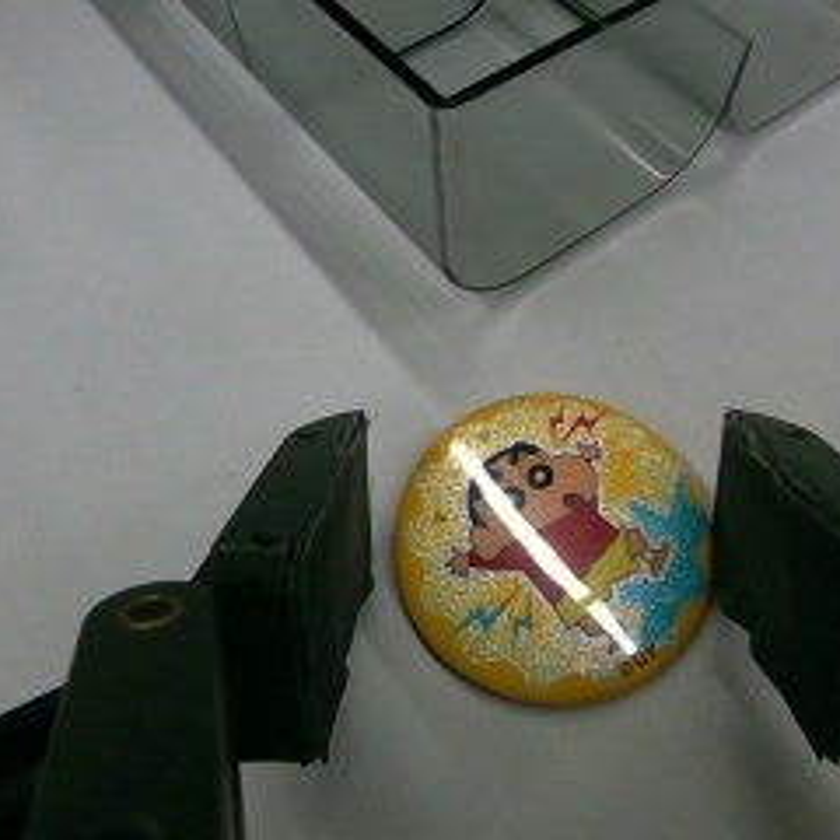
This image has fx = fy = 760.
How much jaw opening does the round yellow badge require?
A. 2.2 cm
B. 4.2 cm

B

